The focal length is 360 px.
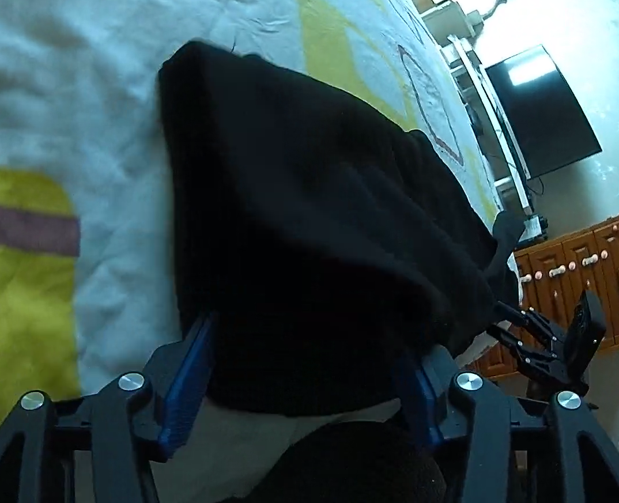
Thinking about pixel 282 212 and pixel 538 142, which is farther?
pixel 538 142

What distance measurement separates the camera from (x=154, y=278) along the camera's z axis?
0.356 feet

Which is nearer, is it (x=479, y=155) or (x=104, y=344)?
(x=104, y=344)

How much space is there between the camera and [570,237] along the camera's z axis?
1412 mm

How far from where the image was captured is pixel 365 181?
19.9 centimetres

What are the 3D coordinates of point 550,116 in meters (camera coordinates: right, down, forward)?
(1.437, -0.766, 1.634)

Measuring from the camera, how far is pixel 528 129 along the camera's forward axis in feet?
5.649

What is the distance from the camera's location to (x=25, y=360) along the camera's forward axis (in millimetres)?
70

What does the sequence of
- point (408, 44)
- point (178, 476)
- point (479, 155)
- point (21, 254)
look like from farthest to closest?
1. point (479, 155)
2. point (408, 44)
3. point (178, 476)
4. point (21, 254)

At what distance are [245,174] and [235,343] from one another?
0.195ft

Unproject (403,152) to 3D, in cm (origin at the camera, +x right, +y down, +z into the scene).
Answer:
(8.1, -8.4, 29.0)

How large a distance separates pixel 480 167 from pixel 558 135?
4.178 ft

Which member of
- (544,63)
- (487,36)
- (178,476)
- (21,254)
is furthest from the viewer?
(487,36)

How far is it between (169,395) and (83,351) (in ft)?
0.113

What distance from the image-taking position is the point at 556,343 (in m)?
0.372

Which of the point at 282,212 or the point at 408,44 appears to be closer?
the point at 282,212

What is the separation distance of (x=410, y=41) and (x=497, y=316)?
2.076ft

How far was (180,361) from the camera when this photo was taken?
0.281 feet

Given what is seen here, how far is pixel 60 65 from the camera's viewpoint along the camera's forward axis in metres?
0.092

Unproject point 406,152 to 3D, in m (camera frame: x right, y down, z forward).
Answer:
(0.086, -0.086, 0.296)

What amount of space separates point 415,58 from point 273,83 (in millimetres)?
648

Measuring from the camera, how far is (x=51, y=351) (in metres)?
0.077

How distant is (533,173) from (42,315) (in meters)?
2.133
